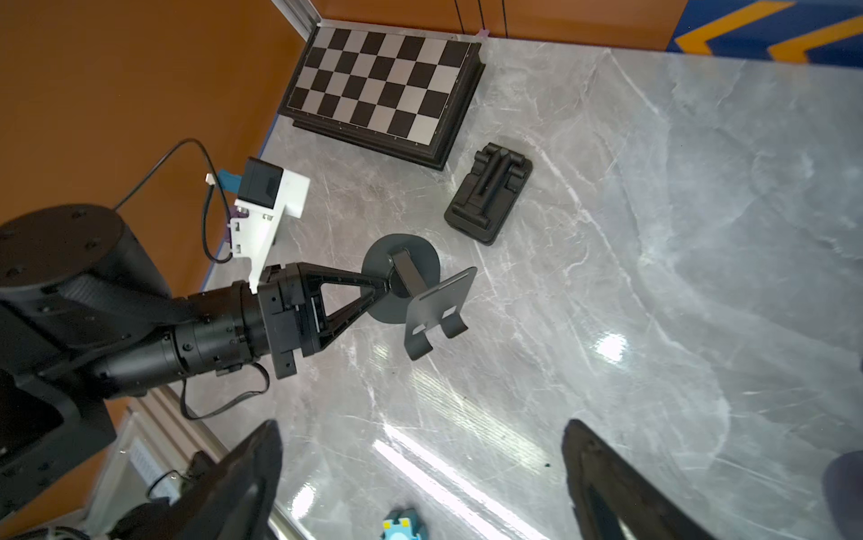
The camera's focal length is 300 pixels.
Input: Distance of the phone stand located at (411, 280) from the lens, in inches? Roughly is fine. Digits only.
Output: 10
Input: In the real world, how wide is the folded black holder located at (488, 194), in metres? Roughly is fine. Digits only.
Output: 0.07
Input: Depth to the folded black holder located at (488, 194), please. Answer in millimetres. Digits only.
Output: 369
